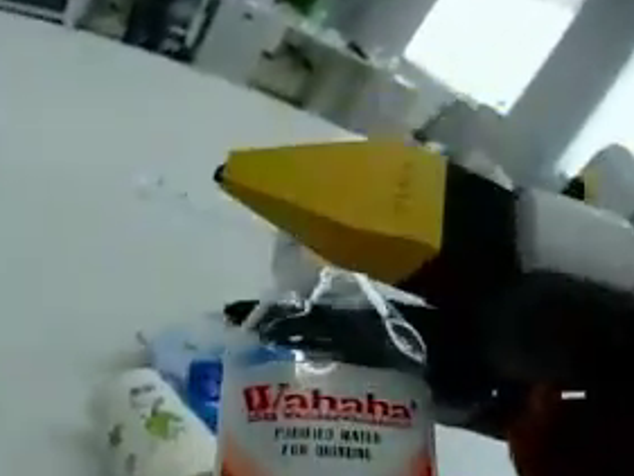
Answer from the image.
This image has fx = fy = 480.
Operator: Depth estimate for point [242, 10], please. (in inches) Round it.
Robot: approx. 110 inches
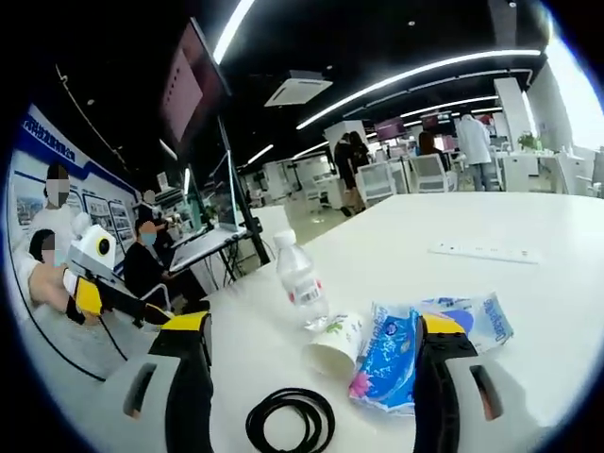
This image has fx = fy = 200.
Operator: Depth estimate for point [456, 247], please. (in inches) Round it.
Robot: approx. 15 inches
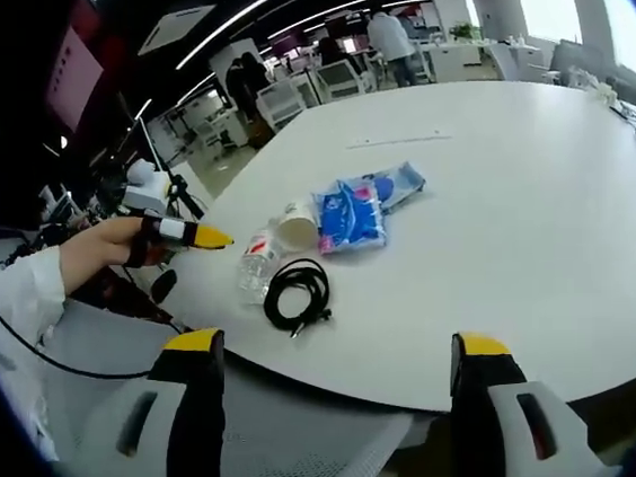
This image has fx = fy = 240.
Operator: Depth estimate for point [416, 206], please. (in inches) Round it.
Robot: approx. 15 inches
